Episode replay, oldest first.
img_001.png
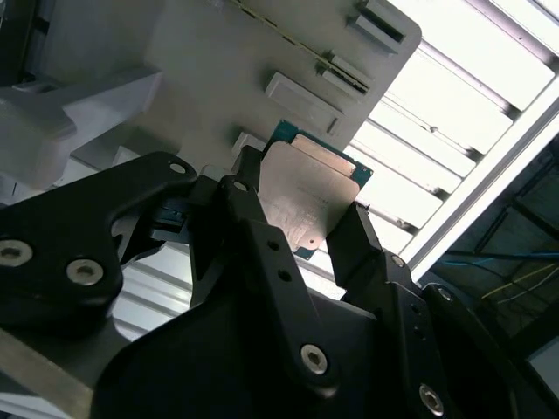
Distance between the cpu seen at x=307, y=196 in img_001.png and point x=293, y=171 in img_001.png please Roughly 1.3 cm
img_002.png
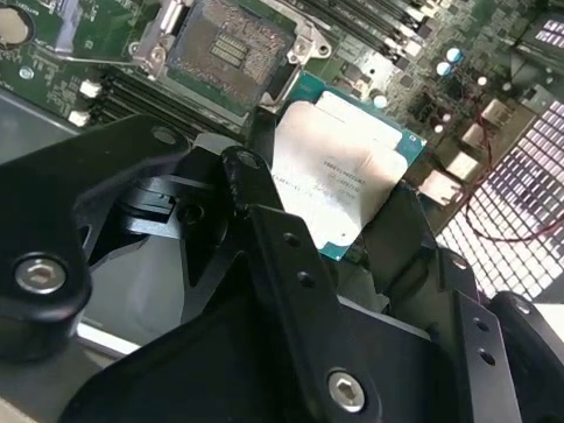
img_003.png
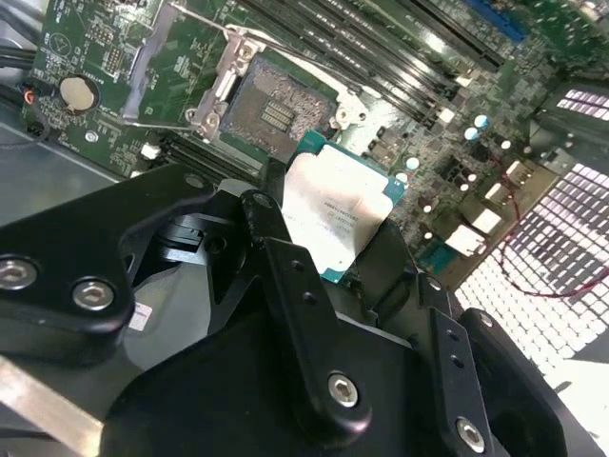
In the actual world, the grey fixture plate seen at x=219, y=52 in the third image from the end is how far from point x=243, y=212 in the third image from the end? Roughly 17.7 cm
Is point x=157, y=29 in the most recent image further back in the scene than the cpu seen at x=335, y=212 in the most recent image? Yes
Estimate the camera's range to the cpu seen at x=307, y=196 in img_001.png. Roughly 14.3 cm
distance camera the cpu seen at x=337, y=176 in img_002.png Roughly 14.4 cm
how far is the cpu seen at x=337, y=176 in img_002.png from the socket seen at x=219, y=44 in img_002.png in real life Roughly 15.9 cm
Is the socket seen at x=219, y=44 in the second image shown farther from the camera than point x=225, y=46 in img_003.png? Yes
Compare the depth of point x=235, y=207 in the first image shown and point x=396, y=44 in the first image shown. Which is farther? Point x=396, y=44 in the first image shown
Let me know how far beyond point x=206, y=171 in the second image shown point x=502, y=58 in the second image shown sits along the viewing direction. Roughly 15.7 cm
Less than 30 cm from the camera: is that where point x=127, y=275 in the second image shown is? Yes
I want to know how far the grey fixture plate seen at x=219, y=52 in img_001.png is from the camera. Roughly 23.5 cm
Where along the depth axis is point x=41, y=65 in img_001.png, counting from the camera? Roughly 23.8 cm
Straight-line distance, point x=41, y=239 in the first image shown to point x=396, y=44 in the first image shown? Roughly 21.6 cm
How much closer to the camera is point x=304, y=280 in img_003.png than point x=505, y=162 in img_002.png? 17.5 cm
